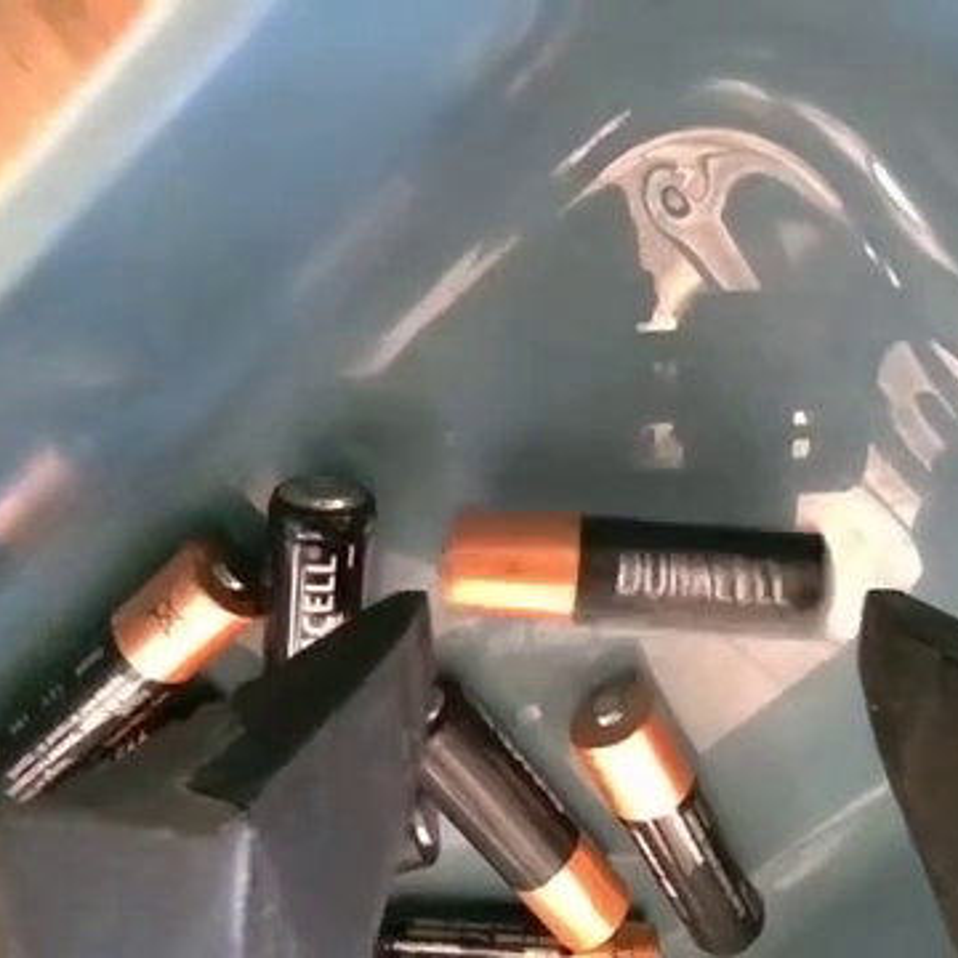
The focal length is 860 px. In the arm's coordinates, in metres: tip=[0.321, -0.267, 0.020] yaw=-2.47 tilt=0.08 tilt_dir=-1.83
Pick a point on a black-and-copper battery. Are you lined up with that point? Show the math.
Black-and-copper battery: pixel (629, 741)
Where the gripper would land: (642, 630)
Error right in the image ~ 0.000 m
Error up in the image ~ -0.021 m
Image right, in the arm's axes = (cos(yaw), sin(yaw)) = (cos(-2.47), sin(-2.47)) = (-0.783, -0.622)
Image up, in the arm's axes = (-sin(yaw), cos(yaw)) = (0.622, -0.783)
Move = error right * image right + error up * image up = 0.000 * (-0.783, -0.622) + (-0.021) * (0.622, -0.783) = (-0.013, 0.016) m
Goal = tip + move = (0.321, -0.267) + (-0.013, 0.016) = (0.308, -0.251) m
Length of the move = sqrt((-0.013)**2 + 0.016**2) = 0.021 m
Lined up (within 0.02 m)? 0.021 >= 0.02, so no
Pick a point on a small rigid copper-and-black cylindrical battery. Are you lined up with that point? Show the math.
Small rigid copper-and-black cylindrical battery: pixel (320, 514)
Where the gripper would land: (642, 630)
Error right in the image ~ -0.040 m
Error up in the image ~ 0.015 m
Image right, in the arm's axes = (cos(yaw), sin(yaw)) = (cos(-2.47), sin(-2.47)) = (-0.783, -0.622)
Image up, in the arm's axes = (-sin(yaw), cos(yaw)) = (0.622, -0.783)
Move = error right * image right + error up * image up = -0.040 * (-0.783, -0.622) + 0.015 * (0.622, -0.783) = (0.041, 0.013) m
Goal = tip + move = (0.321, -0.267) + (0.041, 0.013) = (0.362, -0.254) m
Length of the move = sqrt(0.041**2 + 0.013**2) = 0.043 m
Lined up (within 0.02 m)? 0.043 >= 0.02, so no
